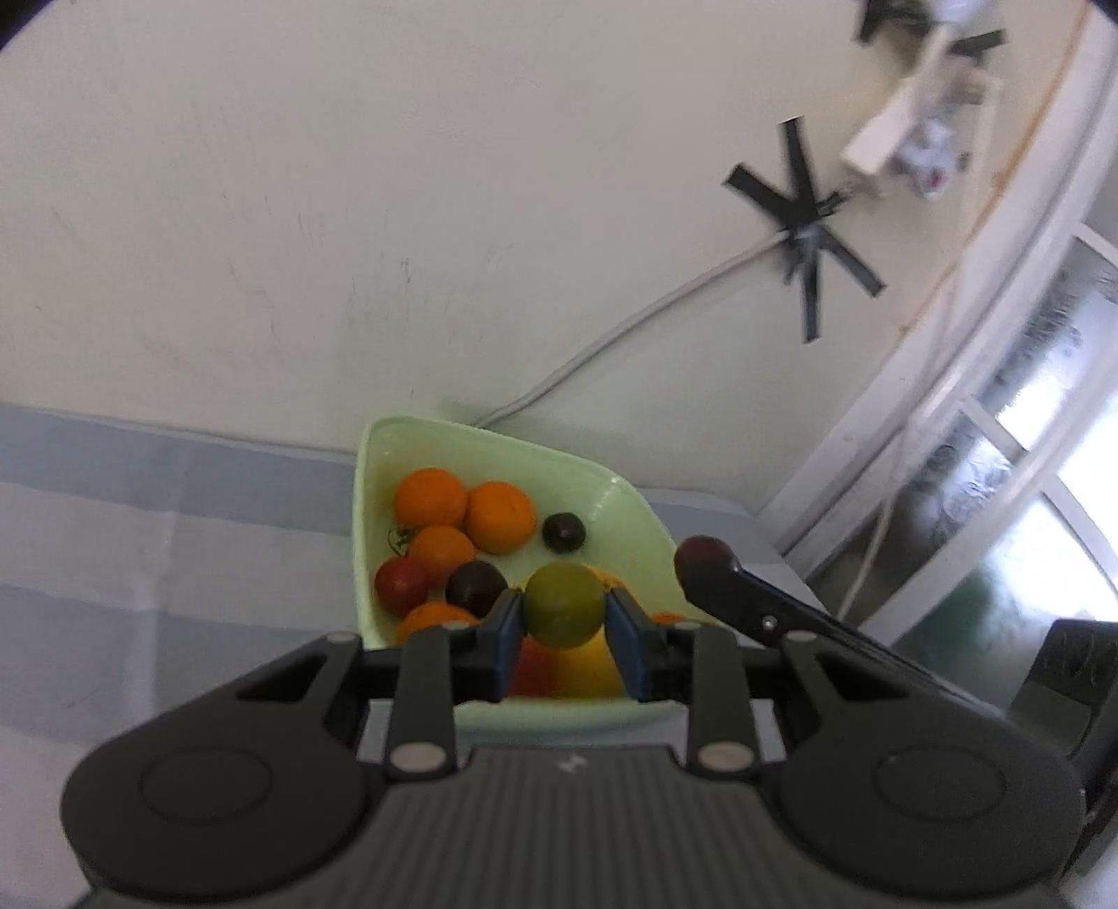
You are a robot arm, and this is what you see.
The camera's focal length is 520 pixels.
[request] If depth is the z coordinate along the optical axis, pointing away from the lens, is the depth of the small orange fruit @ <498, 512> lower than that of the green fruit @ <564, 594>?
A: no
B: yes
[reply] A
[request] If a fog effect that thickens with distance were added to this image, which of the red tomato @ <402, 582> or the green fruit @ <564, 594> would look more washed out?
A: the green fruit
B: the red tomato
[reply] B
